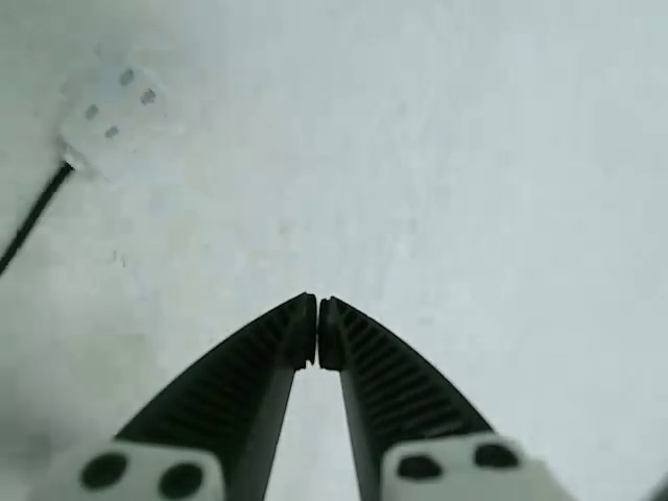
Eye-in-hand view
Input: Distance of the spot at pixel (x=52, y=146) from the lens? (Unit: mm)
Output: 226 mm
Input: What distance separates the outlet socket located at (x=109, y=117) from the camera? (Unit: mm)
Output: 227 mm
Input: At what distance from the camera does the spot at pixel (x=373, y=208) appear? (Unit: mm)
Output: 245 mm
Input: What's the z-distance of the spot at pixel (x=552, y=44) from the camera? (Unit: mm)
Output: 243 mm
